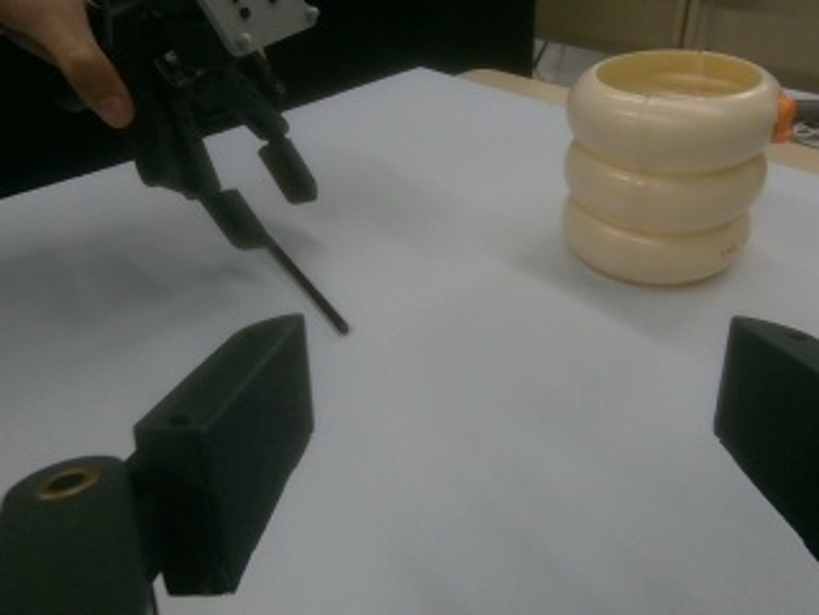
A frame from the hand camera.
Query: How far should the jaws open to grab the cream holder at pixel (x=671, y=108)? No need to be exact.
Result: 0.10 meters
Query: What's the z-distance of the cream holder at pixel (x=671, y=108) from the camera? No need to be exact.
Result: 0.24 meters
